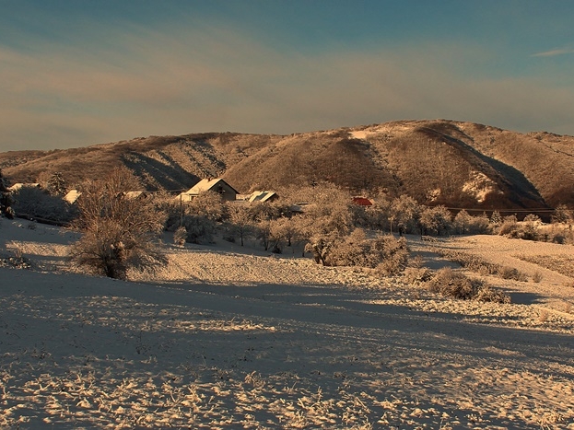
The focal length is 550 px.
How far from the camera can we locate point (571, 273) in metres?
40.9

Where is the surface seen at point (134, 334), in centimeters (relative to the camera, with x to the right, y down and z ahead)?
(-343, 275, 1328)

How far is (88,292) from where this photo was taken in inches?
759

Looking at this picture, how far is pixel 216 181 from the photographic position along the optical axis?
79.7 meters

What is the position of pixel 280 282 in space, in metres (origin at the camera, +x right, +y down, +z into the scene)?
(-0.29, 3.92, 32.55)

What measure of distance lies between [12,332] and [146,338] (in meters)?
2.58

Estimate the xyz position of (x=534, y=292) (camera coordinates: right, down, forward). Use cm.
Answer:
(1480, 464, 3153)

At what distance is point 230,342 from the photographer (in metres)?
13.3

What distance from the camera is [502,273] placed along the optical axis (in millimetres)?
37795

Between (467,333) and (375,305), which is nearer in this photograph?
(467,333)

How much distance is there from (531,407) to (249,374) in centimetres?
522

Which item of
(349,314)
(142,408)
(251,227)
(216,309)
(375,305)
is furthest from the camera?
(251,227)

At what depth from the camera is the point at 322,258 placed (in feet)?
140

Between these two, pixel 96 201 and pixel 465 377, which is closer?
pixel 465 377

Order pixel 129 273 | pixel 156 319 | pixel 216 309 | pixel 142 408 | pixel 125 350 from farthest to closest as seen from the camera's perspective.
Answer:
1. pixel 129 273
2. pixel 216 309
3. pixel 156 319
4. pixel 125 350
5. pixel 142 408

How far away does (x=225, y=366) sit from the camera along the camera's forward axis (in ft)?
35.9

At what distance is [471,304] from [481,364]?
14.6 m

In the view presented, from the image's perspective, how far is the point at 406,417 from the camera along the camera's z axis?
28.5ft

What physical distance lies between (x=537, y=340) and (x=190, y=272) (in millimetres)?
21335

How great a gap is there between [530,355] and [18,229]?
131ft

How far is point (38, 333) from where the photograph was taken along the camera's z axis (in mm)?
12221

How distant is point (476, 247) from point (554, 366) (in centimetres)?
4630
